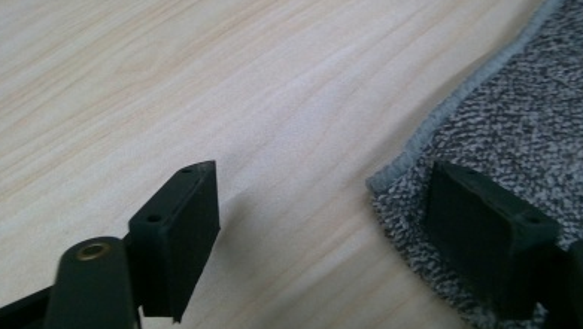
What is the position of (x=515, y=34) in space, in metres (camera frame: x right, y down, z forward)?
(0.088, -0.051, 0.125)

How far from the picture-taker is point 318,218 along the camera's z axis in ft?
0.362

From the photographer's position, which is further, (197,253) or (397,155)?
(397,155)

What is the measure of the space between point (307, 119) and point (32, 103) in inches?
4.48

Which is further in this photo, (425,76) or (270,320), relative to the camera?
(425,76)

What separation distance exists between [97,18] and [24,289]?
113mm

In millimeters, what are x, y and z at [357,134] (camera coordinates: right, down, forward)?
(24, -11, 118)

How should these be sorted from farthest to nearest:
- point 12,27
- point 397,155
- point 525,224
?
point 12,27 → point 397,155 → point 525,224

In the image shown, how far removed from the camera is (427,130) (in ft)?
0.314

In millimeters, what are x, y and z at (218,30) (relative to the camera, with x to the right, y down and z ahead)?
(-31, -57, 137)

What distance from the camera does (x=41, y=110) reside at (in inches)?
5.21

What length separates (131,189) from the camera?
0.119 meters

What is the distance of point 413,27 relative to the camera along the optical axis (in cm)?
13.0

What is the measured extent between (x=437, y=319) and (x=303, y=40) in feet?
0.365

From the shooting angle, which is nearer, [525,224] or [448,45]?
[525,224]

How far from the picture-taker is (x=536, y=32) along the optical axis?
110 mm

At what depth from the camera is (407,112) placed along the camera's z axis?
11.9 cm

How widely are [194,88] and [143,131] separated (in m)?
0.026

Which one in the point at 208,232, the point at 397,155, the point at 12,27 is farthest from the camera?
the point at 12,27

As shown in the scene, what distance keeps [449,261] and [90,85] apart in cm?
14.6

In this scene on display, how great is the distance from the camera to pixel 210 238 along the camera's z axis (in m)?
0.092

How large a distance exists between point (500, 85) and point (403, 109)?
0.031m

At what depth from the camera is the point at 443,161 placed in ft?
0.287
